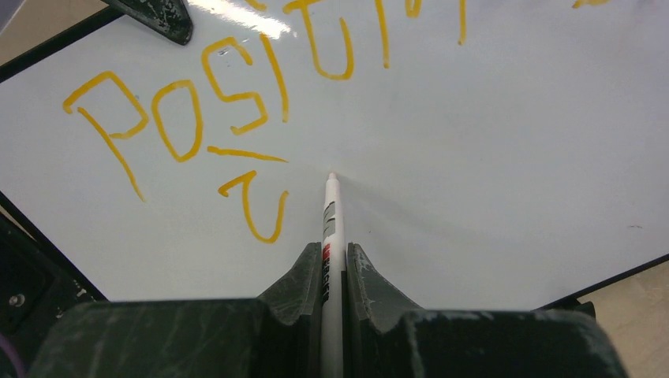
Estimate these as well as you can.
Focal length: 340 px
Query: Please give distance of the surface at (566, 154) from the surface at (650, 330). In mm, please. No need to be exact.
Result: 174 mm
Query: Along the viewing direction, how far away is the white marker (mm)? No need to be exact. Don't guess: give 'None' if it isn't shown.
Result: 141 mm
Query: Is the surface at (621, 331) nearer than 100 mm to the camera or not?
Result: No
